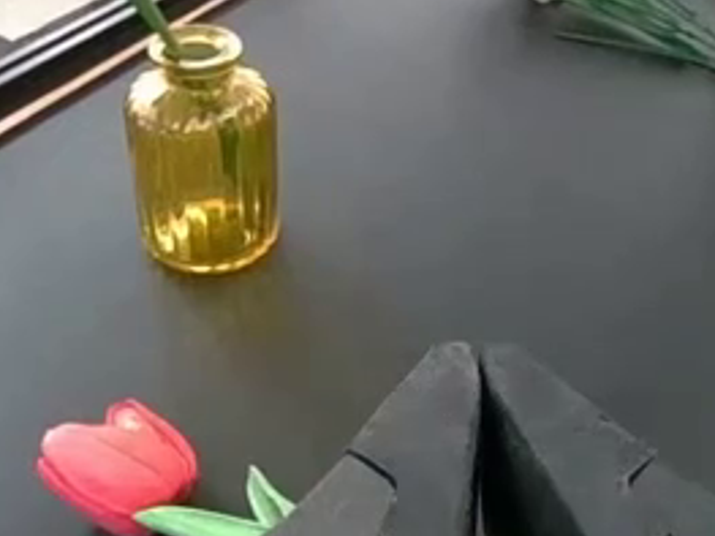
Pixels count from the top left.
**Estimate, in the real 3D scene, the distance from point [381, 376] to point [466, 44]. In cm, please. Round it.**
around 28 cm

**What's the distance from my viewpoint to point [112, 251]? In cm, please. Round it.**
around 40 cm

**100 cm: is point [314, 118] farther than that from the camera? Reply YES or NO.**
NO

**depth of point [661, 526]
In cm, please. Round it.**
around 6 cm

